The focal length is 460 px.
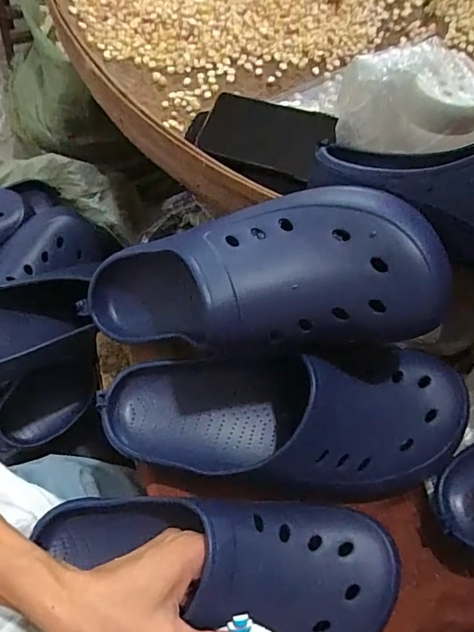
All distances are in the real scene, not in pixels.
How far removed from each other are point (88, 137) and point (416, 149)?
0.912 metres

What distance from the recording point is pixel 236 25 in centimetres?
59.0

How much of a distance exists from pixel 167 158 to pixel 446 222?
0.250m

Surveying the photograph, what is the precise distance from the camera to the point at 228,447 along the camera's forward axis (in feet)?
1.242

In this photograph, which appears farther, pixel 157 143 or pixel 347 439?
pixel 157 143

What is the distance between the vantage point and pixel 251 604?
0.951ft

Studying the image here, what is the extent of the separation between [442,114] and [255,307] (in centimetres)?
23.2

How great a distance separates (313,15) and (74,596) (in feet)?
2.232

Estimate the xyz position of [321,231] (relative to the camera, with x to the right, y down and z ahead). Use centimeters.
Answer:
(5.8, -5.8, 31.4)

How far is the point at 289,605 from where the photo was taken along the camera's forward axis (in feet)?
0.974

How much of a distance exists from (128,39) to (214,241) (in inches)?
16.63

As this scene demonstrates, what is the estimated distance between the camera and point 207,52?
58.3 cm

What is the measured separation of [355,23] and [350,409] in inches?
20.57

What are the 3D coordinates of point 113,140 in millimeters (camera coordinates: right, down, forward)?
(-297, -422, 1111)

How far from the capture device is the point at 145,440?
373 millimetres

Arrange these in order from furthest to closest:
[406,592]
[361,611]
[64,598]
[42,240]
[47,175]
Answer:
[47,175] → [42,240] → [406,592] → [361,611] → [64,598]

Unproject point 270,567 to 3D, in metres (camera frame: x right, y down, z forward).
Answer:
(0.022, 0.163, 0.300)

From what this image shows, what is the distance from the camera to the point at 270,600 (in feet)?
0.966

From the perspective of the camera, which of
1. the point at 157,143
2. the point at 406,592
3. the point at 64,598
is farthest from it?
the point at 157,143

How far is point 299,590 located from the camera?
0.300 m

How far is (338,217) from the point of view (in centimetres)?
31.3

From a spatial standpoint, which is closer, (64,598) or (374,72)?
(64,598)
